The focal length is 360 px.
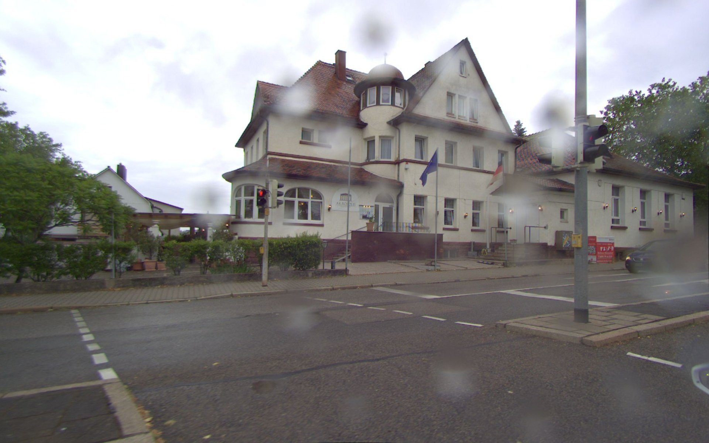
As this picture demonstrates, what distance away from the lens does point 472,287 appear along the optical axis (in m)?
10.4

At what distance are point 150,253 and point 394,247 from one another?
38.1ft

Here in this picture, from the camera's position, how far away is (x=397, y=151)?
21.8 meters

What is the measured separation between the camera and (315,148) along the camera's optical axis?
21.6 metres

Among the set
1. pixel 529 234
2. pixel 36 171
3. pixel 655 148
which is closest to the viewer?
pixel 36 171

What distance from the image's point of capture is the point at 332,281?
39.4 feet

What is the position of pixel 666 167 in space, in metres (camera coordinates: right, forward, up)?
(24.47, 28.79, 4.31)

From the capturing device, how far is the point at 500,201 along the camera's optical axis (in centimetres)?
2553

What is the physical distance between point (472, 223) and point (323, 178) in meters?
10.7

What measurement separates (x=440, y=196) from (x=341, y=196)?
21.6ft

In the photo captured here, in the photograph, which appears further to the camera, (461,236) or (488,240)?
(461,236)

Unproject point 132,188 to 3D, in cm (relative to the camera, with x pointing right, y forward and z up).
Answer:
(-2202, 3562, 332)

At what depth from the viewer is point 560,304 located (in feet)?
24.8

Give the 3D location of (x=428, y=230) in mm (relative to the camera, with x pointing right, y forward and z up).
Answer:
(3937, 20193, -368)

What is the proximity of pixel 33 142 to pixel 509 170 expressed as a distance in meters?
56.7

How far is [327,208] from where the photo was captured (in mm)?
19799

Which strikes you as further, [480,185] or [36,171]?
[480,185]

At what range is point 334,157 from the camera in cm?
2200

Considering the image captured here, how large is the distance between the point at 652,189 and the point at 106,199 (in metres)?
30.4

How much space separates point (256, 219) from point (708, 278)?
58.4ft

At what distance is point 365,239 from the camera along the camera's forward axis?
18.4m

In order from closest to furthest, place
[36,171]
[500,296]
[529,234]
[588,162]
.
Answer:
[588,162], [500,296], [36,171], [529,234]

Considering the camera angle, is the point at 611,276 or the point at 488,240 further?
the point at 488,240
